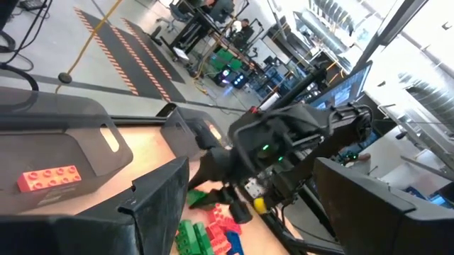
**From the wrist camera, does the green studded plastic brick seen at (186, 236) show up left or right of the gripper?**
left

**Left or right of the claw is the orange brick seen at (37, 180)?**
left

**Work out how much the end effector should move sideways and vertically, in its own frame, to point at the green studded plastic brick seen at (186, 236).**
left 86 mm, down 266 mm

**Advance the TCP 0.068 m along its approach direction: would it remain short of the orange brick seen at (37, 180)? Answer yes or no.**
yes

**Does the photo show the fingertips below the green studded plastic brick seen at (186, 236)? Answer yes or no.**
no

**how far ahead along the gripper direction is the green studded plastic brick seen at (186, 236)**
224 mm

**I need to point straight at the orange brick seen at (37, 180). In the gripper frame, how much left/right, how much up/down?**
left 262 mm, down 109 mm

